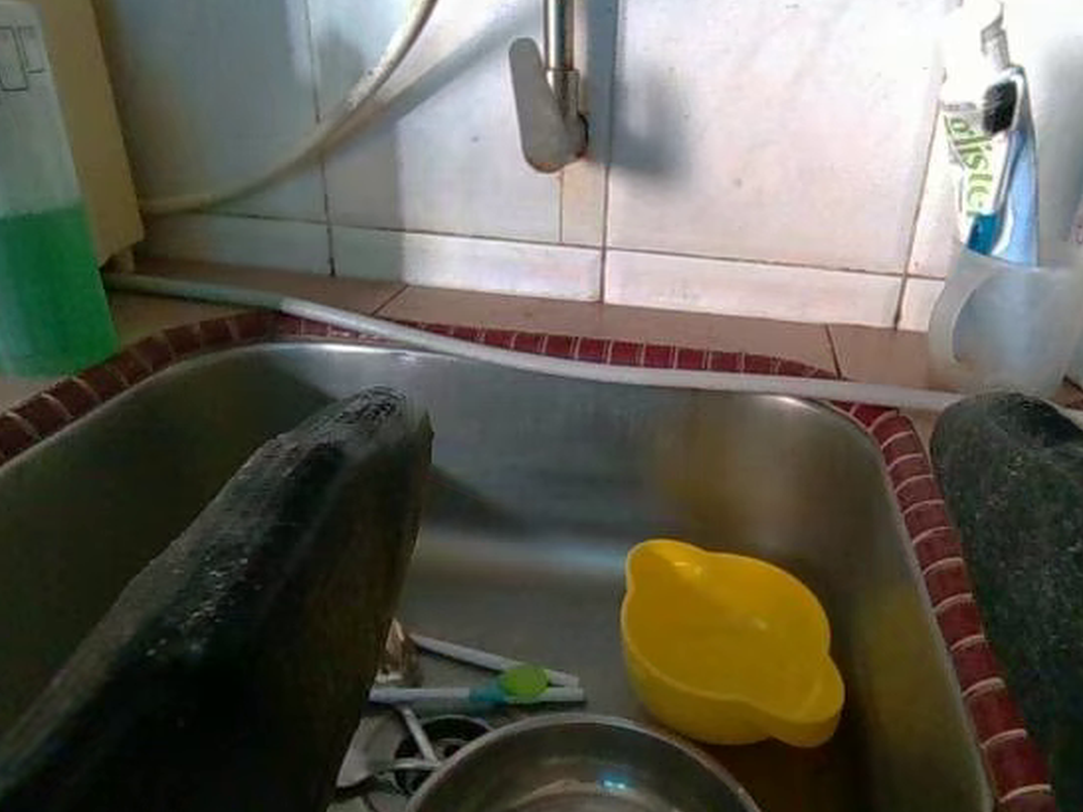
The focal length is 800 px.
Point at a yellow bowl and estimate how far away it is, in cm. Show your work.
Location: (723, 636)
Edges: (622, 639), (827, 645)
Size in the image = √((827 − 622)² + (645 − 639)²) = 205 px
Actual size ≈ 10.2 cm
Depth = focal length × actual size / size in the image = 800 × 10.2 / 205 = 39.8 cm
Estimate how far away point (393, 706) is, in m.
0.41
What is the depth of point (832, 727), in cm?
35.6
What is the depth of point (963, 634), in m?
0.28
